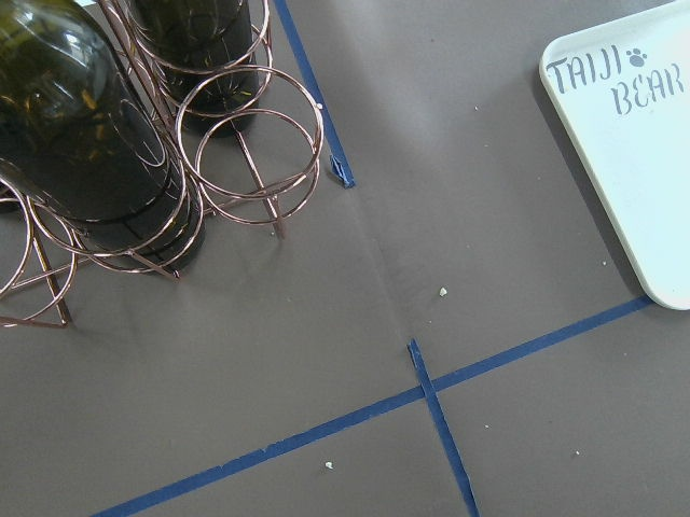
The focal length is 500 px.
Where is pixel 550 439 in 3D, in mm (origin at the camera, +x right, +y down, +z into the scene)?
(164, 143, 400)

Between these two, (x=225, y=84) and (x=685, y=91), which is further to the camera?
(x=685, y=91)

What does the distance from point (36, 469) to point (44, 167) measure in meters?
0.255

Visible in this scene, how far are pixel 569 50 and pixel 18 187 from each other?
462 mm

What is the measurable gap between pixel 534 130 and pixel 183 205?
314mm

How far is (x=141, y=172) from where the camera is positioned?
25.4cm

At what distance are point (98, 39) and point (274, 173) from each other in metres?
0.220

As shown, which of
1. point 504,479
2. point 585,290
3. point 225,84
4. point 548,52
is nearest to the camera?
point 225,84

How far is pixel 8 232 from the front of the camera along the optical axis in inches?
15.14

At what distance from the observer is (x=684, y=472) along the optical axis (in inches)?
16.02

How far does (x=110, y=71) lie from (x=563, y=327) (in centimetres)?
37.6

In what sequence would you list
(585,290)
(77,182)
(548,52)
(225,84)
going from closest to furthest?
(77,182)
(225,84)
(585,290)
(548,52)

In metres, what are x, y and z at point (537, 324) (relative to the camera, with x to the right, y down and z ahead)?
(0.160, 0.053, 0.417)

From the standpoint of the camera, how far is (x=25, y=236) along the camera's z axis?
38.5cm

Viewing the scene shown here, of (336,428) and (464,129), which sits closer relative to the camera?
(336,428)

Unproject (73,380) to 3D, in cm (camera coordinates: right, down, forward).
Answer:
(-20.1, 8.8, 37.0)

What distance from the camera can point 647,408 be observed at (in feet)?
1.358

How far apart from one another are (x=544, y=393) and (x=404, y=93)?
0.281 metres

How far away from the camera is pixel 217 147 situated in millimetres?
415

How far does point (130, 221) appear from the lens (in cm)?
28.0

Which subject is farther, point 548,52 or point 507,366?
point 548,52

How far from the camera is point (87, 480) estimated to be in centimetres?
35.8

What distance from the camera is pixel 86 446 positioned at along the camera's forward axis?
1.188ft
